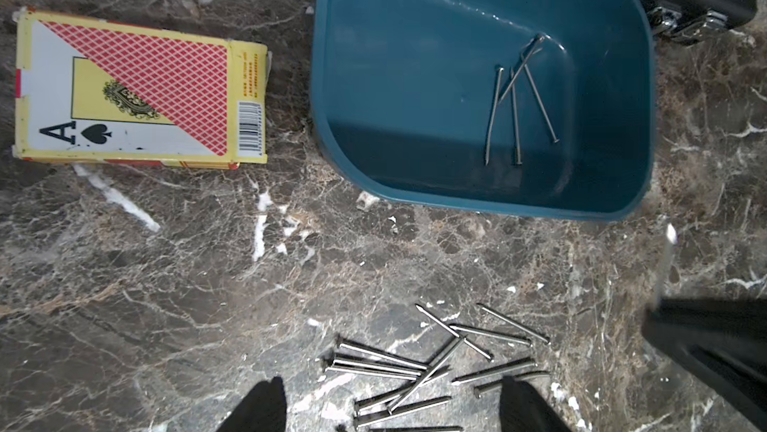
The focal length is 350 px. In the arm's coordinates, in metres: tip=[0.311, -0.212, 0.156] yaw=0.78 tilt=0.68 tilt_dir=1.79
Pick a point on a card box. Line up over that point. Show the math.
Card box: pixel (139, 89)
Going straight down, the gripper lands at: (308, 303)
Gap right in the image ≈ -0.090 m
Gap up in the image ≈ 0.110 m
Image right, in the arm's axes = (cos(yaw), sin(yaw)) = (cos(0.78), sin(0.78)) = (0.711, 0.703)
Image up, in the arm's axes = (-sin(yaw), cos(yaw)) = (-0.703, 0.711)
Move = gap right · image right + gap up · image up = -0.090 · (0.711, 0.703) + 0.110 · (-0.703, 0.711) = (-0.141, 0.015) m
New position = tip + move = (0.311, -0.212) + (-0.141, 0.015) = (0.170, -0.197) m
Length of the move = √((-0.141)² + 0.015²) = 0.142 m
Lined up to begin with (within 0.02 m)? 0.142 ≥ 0.02, so no
